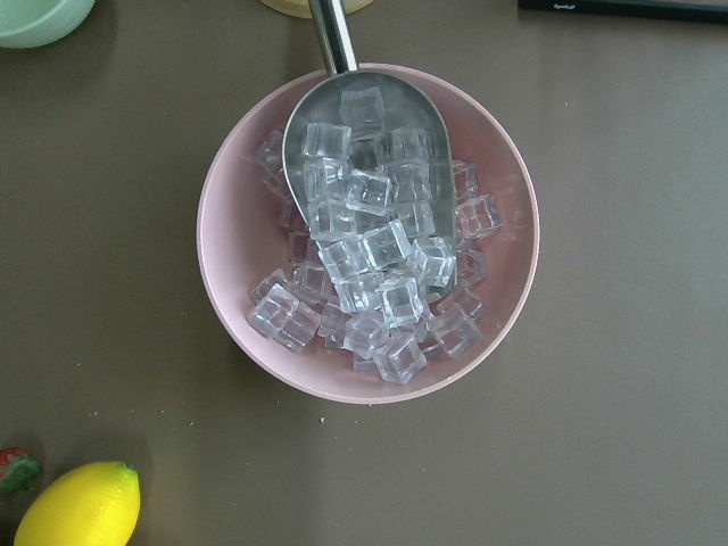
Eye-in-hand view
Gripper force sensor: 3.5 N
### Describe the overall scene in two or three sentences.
A round pink bowl full of clear ice cubes sits on a brownish-grey surface, with a metal scoop resting in it and holding some of the cubes. A yellow lemon and part of a red and green item are at the lower left. Parts of a pale green round object, a tan item and a black object show along the top edge.

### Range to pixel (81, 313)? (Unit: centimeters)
about 40.2 cm

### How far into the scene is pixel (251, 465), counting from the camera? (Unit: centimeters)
about 39.3 cm

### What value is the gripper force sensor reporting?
The gripper force sensor reports 3.5 N.

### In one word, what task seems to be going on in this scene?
Scooping

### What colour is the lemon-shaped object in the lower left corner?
Bright yellow

